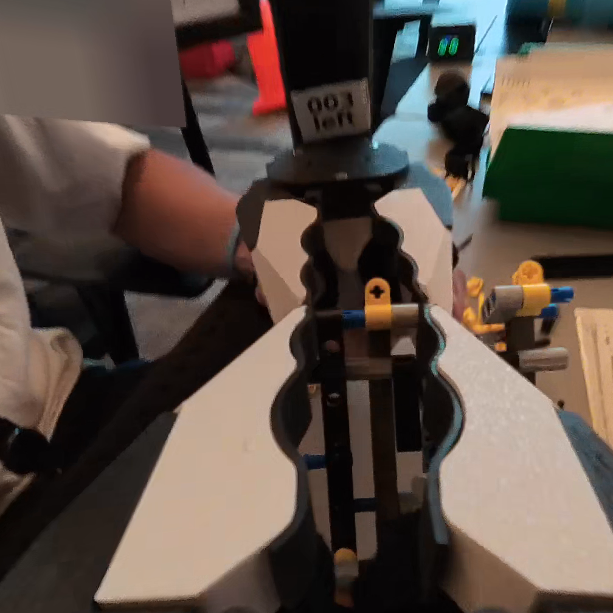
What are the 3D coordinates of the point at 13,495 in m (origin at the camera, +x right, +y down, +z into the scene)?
(-0.208, 0.141, 0.375)

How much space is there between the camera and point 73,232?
48.3 centimetres

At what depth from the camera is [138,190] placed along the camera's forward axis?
1.532 feet

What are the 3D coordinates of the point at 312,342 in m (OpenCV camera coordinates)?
(0.003, 0.010, 0.129)

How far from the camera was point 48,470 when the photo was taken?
39.4 cm

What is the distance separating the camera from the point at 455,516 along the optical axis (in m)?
0.068

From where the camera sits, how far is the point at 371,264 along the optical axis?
253 mm

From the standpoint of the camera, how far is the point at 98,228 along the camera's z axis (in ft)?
1.584

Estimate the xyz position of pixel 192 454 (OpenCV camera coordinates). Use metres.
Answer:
(-0.019, 0.026, 0.085)

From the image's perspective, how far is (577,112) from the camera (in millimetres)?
498

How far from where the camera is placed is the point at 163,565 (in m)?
0.066

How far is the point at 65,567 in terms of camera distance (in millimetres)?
68
